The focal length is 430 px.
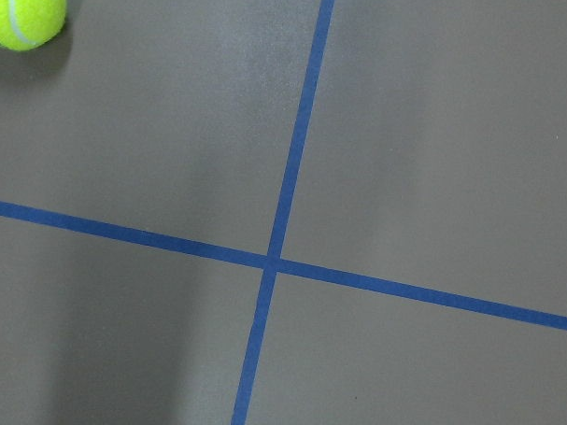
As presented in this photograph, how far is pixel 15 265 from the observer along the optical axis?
0.30 meters

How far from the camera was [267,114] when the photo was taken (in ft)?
1.07

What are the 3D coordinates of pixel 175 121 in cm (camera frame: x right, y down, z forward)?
(-8.0, -6.7, 31.9)

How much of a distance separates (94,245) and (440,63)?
29.8cm

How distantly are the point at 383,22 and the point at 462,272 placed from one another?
8.06 inches

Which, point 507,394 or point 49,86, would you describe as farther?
point 507,394

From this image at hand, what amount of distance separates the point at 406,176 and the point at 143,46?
8.72 inches

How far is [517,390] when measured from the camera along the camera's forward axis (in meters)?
0.33

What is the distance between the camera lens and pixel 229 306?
0.32 m

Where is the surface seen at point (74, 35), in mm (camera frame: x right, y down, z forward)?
(-153, -130, 315)

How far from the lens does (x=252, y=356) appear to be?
0.32m

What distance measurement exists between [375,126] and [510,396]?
234 mm

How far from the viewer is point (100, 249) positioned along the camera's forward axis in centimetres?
30.9

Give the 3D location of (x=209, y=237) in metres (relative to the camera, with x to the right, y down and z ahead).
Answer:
(-0.054, 0.019, 0.317)

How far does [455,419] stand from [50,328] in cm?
30.6

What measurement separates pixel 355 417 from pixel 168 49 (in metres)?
0.31

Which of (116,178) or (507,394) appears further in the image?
(507,394)

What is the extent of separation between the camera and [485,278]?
13.22 inches

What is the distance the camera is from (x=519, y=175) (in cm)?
34.3

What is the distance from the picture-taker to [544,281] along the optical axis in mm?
340
